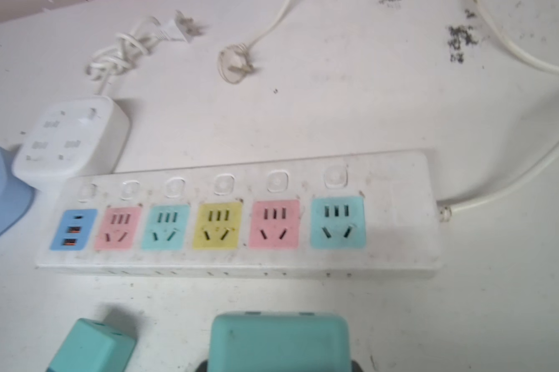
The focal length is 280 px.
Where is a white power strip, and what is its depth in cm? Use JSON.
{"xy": [340, 216], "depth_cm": 18.4}
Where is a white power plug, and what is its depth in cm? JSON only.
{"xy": [73, 144], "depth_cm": 27.2}
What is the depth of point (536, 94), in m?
0.22
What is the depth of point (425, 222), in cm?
17.1
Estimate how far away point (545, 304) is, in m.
0.17
